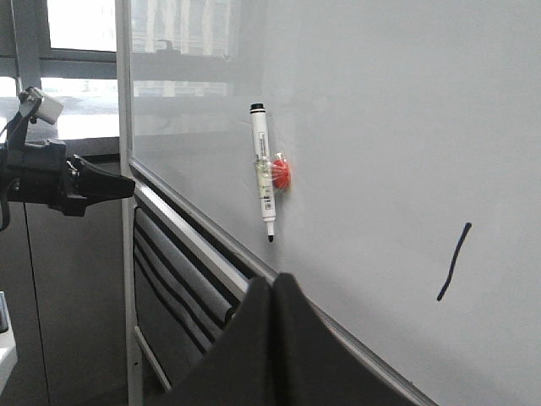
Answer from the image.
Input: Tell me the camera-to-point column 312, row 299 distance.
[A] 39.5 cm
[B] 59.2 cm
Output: [A]
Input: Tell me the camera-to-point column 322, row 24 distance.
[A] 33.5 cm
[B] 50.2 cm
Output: [A]
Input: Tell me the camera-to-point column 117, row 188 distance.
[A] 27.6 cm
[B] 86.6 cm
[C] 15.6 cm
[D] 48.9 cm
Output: [D]
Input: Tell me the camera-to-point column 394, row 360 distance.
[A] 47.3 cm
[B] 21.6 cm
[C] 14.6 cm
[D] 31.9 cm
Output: [D]
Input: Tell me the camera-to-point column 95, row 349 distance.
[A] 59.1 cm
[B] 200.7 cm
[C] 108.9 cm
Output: [C]
